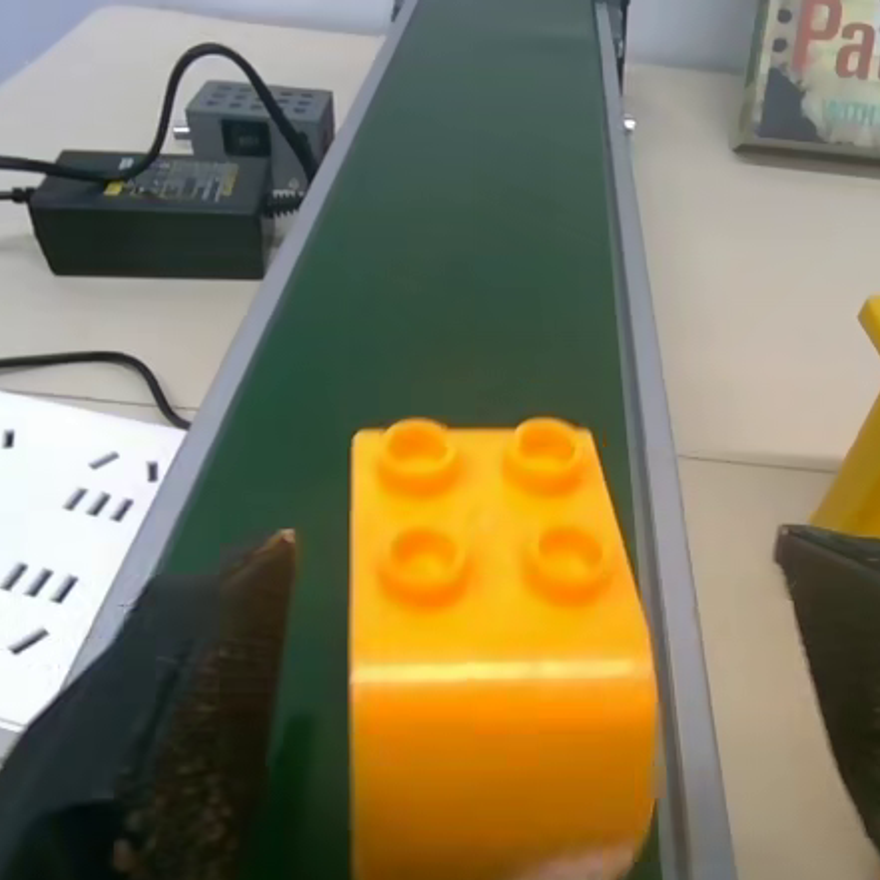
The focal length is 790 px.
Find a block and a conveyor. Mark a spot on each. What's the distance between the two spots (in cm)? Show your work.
Block: at (493, 651), depth ≈ 7.9 cm
Conveyor: at (438, 258), depth ≈ 20.7 cm
Difference in the image plane ≈ 7.7 cm
Depth difference = 20.7 - 7.9 = 12.8 cm
Distance = sqrt(difference in the image plane^2 + depth difference^2) = sqrt(7.7^2 + 12.8^2) = 14.9 cm
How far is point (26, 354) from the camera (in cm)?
28.9
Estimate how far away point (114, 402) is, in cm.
27.2
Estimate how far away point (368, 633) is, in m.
0.080
